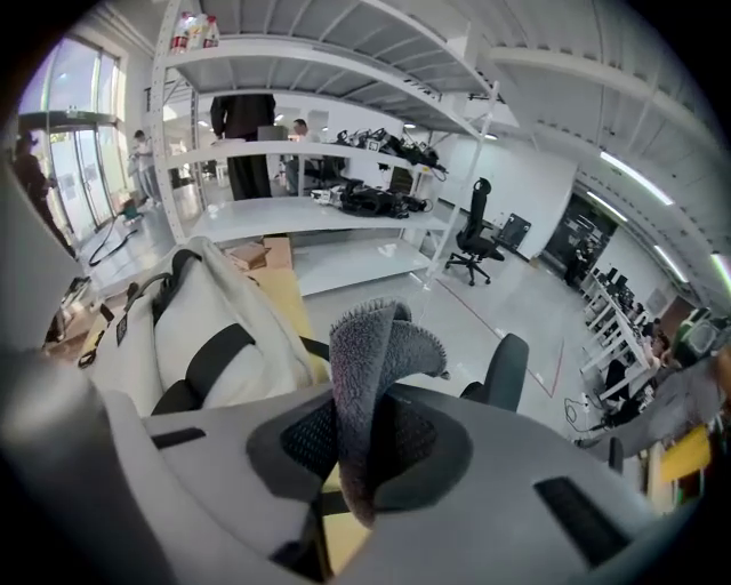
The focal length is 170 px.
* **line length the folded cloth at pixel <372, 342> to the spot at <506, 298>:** 2678 millimetres
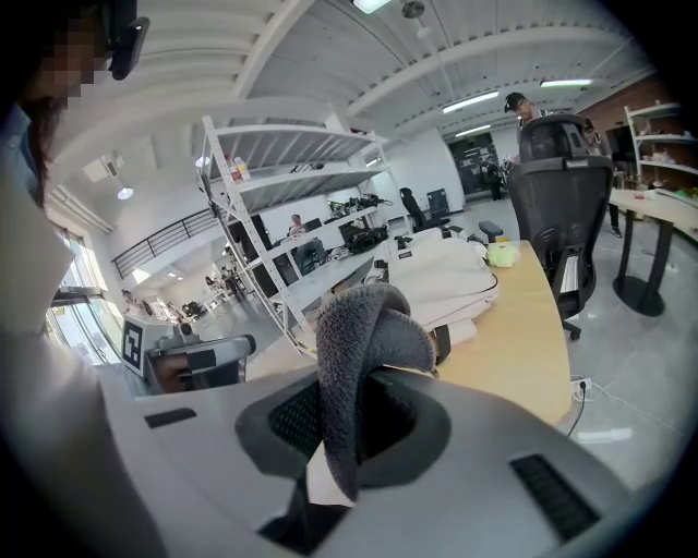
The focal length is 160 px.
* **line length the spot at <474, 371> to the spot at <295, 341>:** 1622 millimetres
